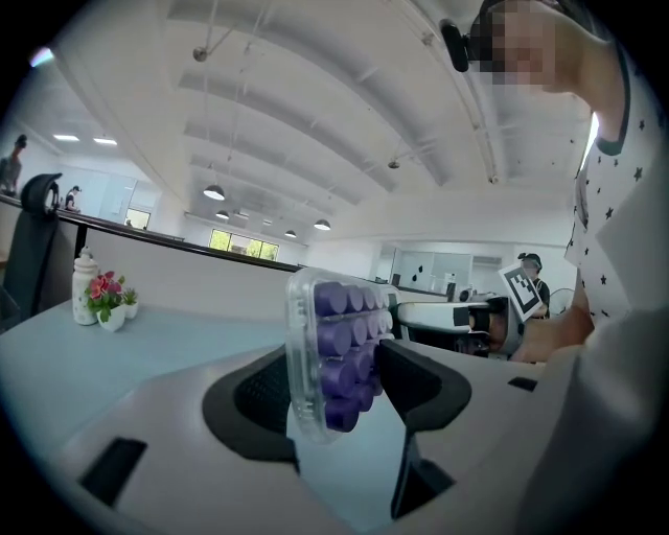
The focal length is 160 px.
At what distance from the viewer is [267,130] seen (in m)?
2.74

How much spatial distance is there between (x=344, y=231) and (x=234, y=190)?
4605mm

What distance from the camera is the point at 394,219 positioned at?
4.21 meters

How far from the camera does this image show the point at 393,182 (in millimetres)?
3994

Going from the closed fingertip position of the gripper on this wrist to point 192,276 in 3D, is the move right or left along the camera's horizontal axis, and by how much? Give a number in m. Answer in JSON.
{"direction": "left", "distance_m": 0.552}

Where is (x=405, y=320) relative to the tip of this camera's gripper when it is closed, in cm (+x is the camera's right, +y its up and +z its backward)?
(5.9, 0.1, -3.0)

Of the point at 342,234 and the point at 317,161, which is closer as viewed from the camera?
the point at 317,161

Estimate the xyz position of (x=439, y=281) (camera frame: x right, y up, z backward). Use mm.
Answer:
(3391, -525, -4555)

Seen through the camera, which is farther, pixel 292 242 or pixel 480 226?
pixel 292 242

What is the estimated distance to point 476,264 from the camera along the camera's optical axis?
13.007ft

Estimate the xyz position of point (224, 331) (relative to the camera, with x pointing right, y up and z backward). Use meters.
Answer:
(-0.387, -0.233, -0.465)

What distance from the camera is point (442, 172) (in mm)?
2882

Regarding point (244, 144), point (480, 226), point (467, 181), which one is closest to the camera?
point (480, 226)

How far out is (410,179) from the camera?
141.55 inches

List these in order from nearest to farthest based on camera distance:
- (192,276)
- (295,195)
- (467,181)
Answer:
(192,276) < (467,181) < (295,195)

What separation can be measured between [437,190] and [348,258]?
133.94 inches

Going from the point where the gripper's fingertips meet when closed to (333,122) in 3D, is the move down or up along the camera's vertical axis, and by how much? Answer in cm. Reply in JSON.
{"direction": "up", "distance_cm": 286.5}

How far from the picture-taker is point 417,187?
3.76 m

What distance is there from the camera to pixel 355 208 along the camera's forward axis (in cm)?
557.4

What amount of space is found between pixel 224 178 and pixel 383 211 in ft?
17.86

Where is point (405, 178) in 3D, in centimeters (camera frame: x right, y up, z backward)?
(184.3, 229.4, -363.5)

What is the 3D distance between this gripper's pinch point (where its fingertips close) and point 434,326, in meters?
0.09

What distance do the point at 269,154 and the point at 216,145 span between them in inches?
56.41

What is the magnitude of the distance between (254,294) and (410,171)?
166.00 inches

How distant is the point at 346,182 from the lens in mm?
4456

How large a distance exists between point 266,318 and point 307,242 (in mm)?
6564

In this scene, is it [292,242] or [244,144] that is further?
[292,242]
